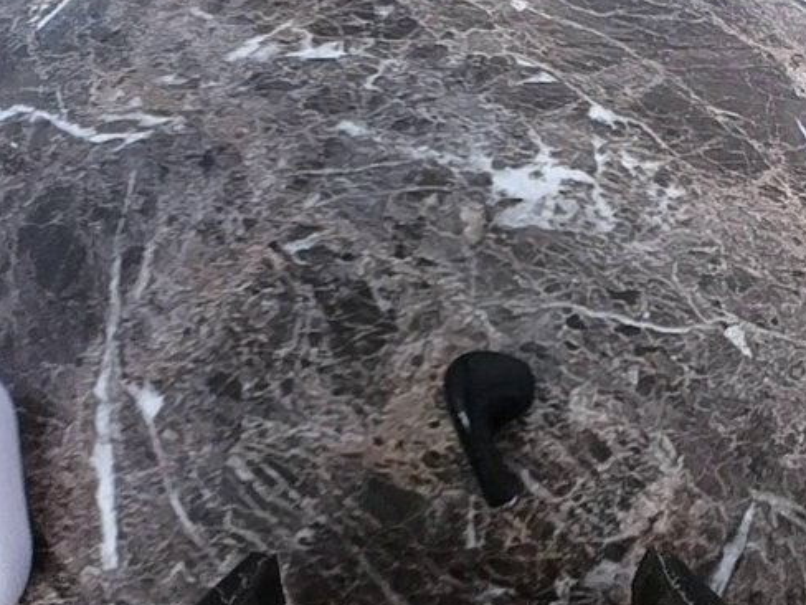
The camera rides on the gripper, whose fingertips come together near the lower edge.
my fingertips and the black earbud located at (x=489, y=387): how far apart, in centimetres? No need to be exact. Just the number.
4
